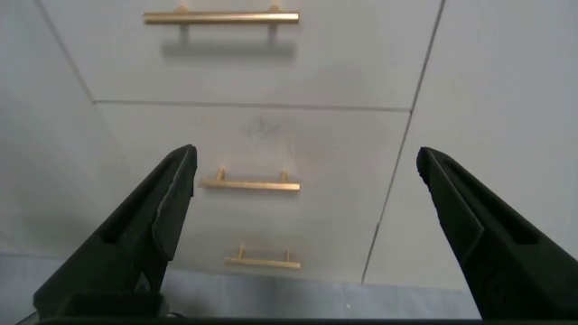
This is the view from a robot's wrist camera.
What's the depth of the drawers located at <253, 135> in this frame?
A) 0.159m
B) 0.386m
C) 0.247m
B
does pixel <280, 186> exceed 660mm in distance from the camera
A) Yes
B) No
B
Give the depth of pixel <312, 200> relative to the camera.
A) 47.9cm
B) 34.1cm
A
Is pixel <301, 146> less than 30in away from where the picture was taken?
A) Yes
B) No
A
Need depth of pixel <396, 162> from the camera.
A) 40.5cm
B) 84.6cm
A
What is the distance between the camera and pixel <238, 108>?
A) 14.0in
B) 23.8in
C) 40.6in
A
